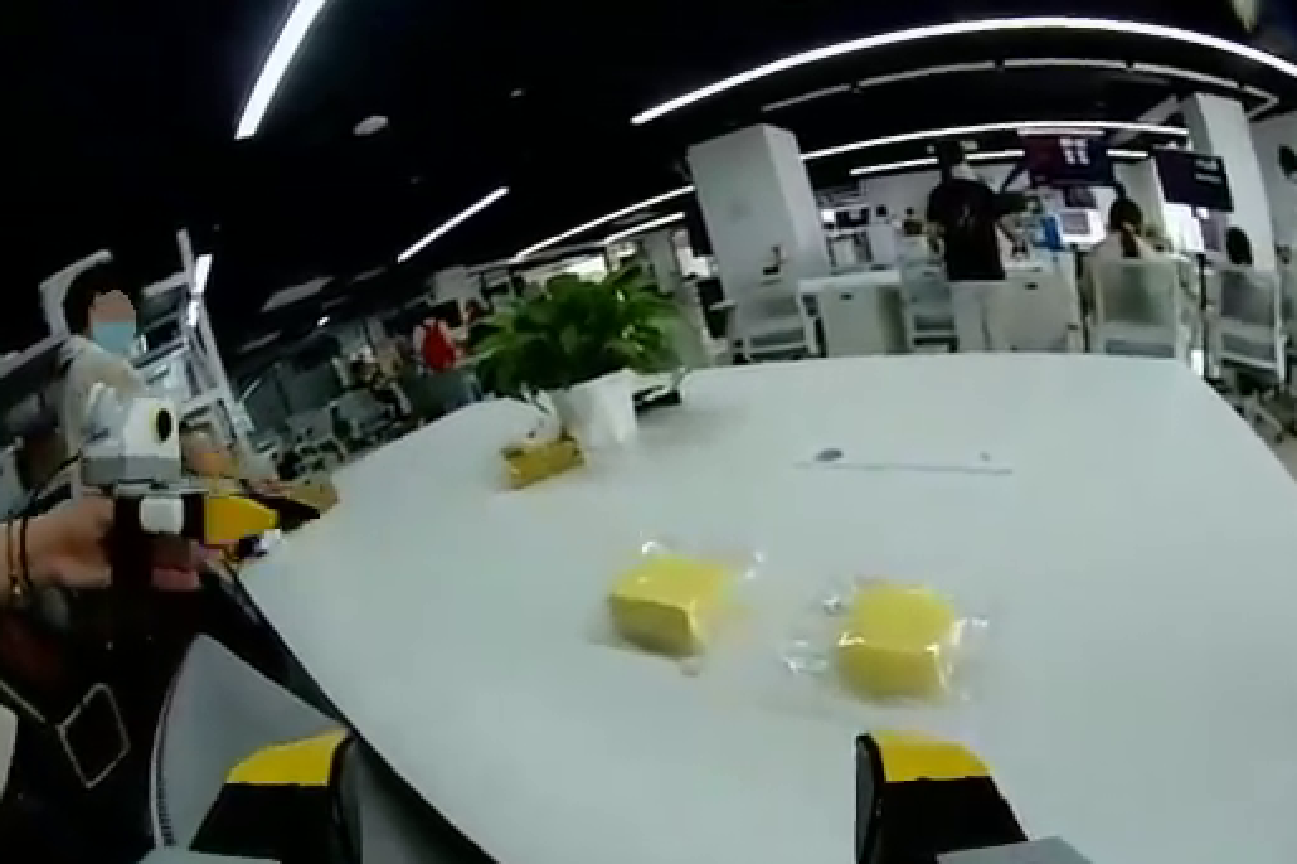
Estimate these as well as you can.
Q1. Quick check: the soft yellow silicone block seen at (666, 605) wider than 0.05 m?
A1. Yes.

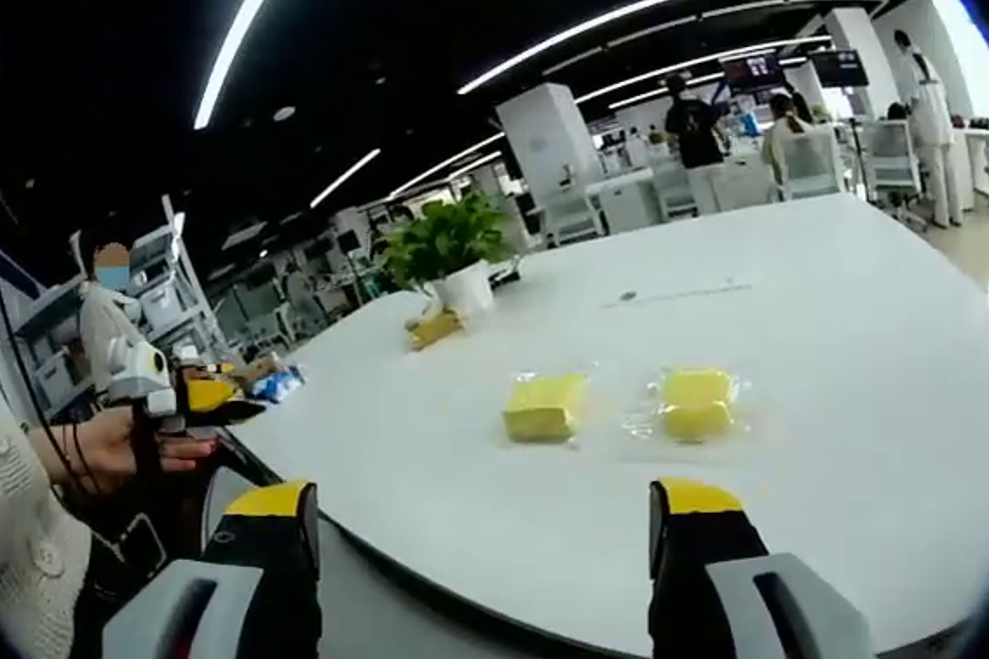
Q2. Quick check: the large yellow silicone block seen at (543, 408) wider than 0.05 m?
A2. Yes.

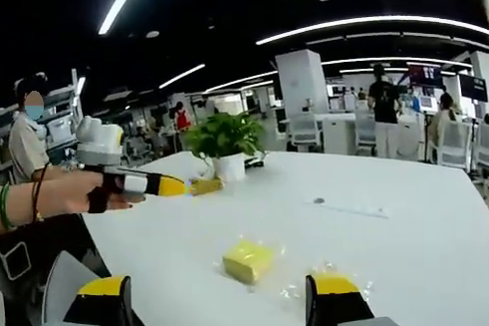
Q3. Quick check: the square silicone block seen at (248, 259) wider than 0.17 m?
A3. No.

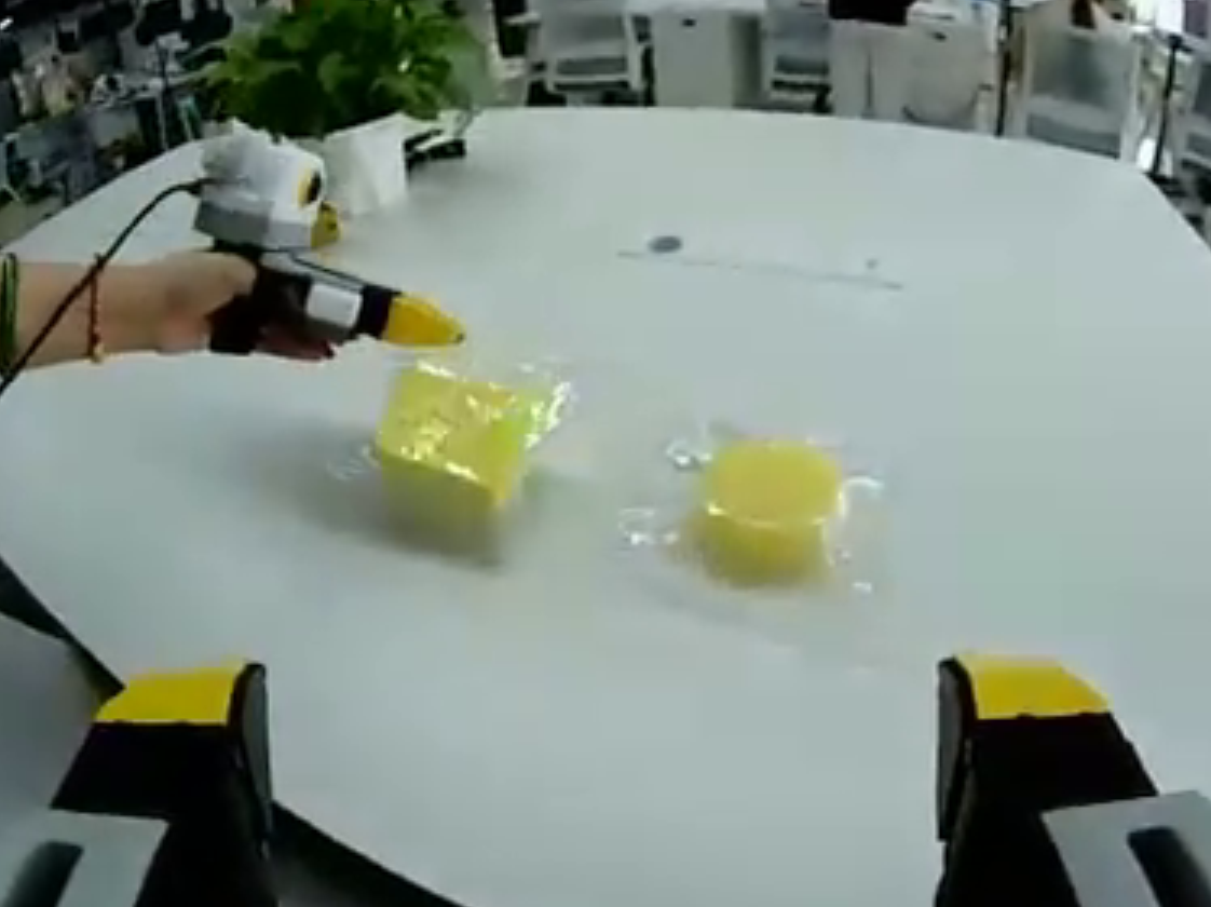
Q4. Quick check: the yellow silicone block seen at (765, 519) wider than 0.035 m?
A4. Yes.

